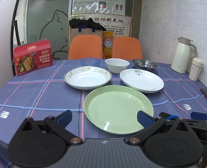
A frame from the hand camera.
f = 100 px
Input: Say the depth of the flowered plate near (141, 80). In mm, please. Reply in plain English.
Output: The photo places the flowered plate near (141, 80) at a depth of 405 mm.
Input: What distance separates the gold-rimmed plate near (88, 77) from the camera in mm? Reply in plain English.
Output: The distance from the camera to the gold-rimmed plate near (88, 77) comes out to 398 mm.
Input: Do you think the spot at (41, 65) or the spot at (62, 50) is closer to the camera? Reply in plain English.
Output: Looking at the spot at (41, 65) and the spot at (62, 50), what sits nearer the lens is the spot at (41, 65).
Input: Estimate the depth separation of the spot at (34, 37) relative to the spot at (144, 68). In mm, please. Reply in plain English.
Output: The extra depth of the spot at (34, 37) over the spot at (144, 68) is 807 mm.
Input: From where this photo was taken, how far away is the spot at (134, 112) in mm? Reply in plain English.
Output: The distance from the camera to the spot at (134, 112) comes out to 246 mm.
